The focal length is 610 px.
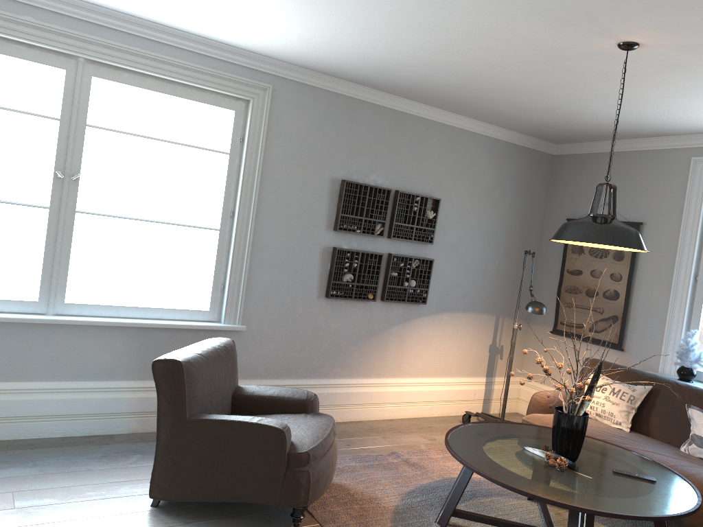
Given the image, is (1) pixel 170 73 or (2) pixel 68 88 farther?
(1) pixel 170 73

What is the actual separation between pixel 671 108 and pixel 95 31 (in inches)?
153

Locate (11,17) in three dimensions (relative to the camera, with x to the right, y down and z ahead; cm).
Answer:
(-199, -142, 356)

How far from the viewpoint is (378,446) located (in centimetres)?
460

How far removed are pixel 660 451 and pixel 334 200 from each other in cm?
289

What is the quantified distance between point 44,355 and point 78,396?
1.15 feet

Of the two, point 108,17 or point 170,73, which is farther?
point 170,73

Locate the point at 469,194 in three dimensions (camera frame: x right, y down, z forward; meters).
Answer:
(1.09, -0.60, 5.64)

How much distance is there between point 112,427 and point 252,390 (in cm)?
111

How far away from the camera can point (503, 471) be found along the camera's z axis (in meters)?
3.01

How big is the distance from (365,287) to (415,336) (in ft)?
2.44

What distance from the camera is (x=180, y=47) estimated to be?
4.11 m

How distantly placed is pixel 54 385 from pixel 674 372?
15.2 feet

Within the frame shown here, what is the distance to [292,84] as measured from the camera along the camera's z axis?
15.0ft

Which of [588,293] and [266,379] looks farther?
[588,293]

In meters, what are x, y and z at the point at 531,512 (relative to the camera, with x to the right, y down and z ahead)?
(1.10, 1.55, 3.73)

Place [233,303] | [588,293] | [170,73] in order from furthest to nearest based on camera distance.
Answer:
[588,293] → [233,303] → [170,73]

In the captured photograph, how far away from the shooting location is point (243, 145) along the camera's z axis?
4474 mm

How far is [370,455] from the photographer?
425cm

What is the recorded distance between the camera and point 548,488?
2.86 metres

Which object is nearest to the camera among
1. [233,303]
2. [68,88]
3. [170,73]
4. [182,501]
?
[182,501]

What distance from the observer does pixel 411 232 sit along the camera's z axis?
5.28 meters

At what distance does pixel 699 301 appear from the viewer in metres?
4.88
